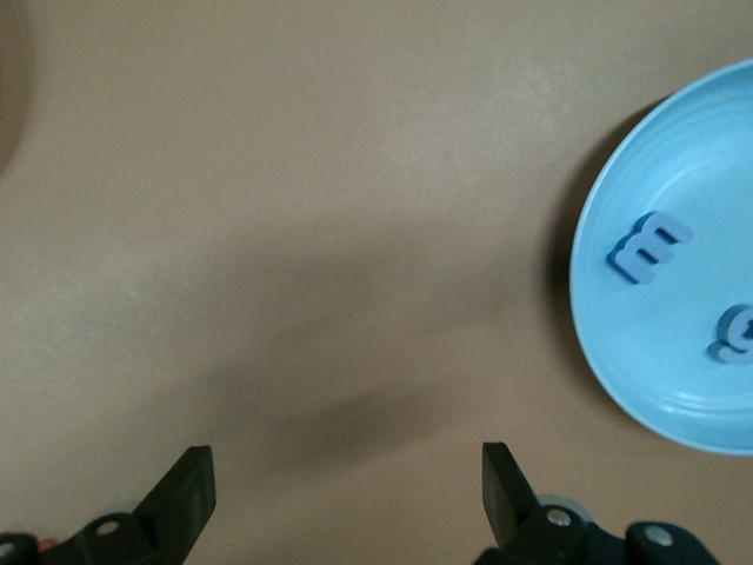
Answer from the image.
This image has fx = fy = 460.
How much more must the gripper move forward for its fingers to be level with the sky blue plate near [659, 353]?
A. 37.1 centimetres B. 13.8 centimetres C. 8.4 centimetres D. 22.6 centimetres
C
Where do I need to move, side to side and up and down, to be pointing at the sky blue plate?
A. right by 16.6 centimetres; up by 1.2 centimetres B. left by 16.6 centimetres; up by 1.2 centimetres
A
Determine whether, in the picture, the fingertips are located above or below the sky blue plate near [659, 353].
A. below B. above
A
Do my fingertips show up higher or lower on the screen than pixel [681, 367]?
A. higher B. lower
B
